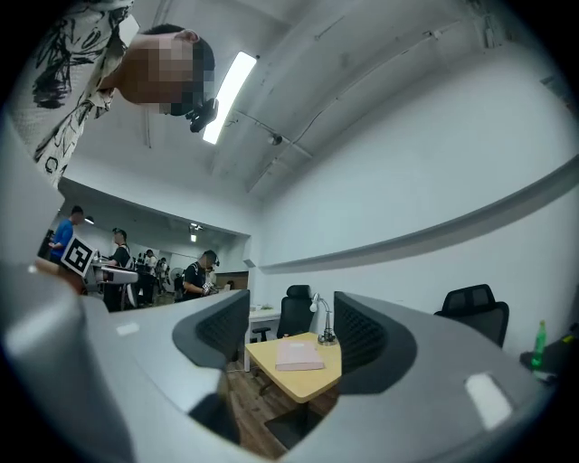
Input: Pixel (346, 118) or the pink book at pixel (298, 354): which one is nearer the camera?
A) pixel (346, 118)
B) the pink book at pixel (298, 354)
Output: B
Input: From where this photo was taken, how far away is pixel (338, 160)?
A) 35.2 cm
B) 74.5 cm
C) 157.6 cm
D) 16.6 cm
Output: C
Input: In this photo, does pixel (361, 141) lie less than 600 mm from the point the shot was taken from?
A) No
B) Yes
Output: A
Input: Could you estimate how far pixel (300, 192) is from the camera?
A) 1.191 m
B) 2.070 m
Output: B
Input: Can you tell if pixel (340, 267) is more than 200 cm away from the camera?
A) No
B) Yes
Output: A
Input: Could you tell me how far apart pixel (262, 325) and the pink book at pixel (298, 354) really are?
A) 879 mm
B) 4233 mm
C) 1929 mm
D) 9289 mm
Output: C
